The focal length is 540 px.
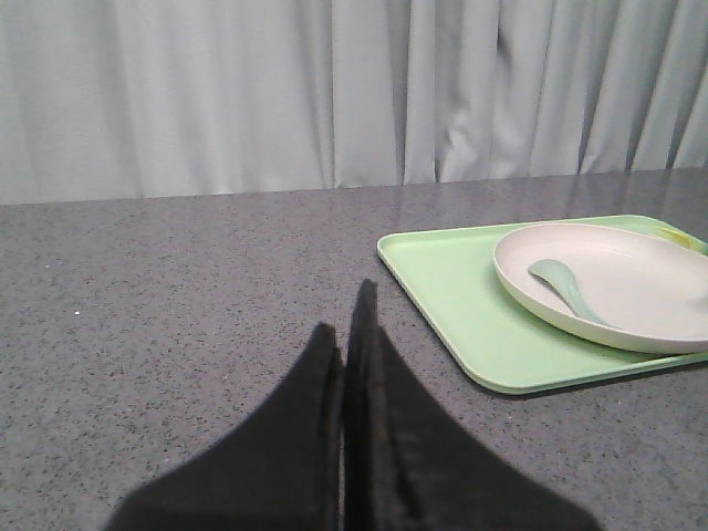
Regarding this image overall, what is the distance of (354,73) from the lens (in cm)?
72.6

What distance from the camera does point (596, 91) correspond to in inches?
34.41

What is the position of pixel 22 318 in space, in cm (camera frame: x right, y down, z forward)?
(-27.9, 6.5, 45.9)

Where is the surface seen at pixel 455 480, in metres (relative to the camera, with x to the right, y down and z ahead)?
(0.012, 0.028, 0.065)

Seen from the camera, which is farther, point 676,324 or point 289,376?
point 676,324

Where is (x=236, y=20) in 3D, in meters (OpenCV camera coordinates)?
(-0.146, -0.270, 0.669)

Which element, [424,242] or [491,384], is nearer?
[491,384]

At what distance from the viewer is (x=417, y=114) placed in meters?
0.785

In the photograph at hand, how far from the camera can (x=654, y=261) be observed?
575 mm

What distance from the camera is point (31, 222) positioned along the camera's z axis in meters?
0.637

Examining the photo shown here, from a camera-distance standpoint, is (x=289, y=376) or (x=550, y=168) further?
(x=550, y=168)

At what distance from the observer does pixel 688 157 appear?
955mm

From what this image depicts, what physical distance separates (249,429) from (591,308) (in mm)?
480

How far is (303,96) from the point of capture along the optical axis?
732 millimetres

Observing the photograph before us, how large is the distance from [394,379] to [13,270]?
552 mm

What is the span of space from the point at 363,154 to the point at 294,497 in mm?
743

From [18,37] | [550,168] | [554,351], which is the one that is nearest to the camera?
[554,351]

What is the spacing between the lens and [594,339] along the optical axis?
43.0cm

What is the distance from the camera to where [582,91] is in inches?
33.43

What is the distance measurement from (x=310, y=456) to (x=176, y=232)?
0.597 m

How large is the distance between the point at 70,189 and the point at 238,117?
0.231 metres

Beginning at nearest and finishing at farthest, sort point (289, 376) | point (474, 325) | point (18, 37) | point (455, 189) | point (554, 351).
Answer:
point (289, 376) < point (554, 351) < point (474, 325) < point (18, 37) < point (455, 189)

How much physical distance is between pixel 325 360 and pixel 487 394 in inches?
12.57
